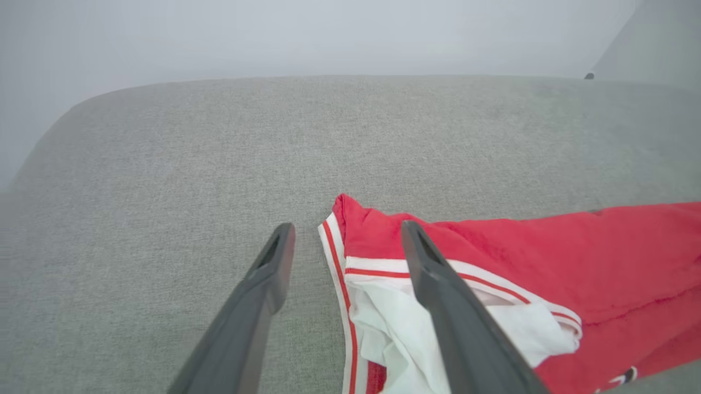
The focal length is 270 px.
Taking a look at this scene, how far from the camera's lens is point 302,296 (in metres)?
0.199

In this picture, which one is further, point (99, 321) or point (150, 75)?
point (150, 75)

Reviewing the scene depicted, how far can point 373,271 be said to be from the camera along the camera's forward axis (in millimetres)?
186

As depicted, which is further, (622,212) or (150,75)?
(150,75)

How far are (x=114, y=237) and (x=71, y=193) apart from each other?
0.089m

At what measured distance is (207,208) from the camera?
24.3 cm

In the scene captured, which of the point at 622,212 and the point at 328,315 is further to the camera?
the point at 622,212

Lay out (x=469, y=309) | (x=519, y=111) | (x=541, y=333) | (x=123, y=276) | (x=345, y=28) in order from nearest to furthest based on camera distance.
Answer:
(x=469, y=309), (x=541, y=333), (x=123, y=276), (x=519, y=111), (x=345, y=28)

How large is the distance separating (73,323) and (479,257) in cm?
30.4

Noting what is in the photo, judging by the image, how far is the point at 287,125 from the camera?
0.313 meters

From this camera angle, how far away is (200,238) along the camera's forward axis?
8.88 inches

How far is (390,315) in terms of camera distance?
15.7cm

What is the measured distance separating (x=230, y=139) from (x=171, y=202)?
9.0 cm

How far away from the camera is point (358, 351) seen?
0.178 meters

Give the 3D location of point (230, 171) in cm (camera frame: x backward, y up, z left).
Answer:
(-26.9, 1.7, 11.9)

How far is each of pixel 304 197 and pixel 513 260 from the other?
0.585ft

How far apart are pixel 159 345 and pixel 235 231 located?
0.093 meters

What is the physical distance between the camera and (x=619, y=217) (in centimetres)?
23.5

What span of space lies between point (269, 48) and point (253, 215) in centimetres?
37.4

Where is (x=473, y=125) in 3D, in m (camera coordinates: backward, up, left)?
(-0.320, 0.075, -0.148)

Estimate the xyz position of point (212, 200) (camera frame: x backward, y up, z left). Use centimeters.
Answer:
(-24.8, -1.1, 12.7)

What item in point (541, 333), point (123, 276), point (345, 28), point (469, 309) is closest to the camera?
point (469, 309)

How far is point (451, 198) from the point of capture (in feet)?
0.826
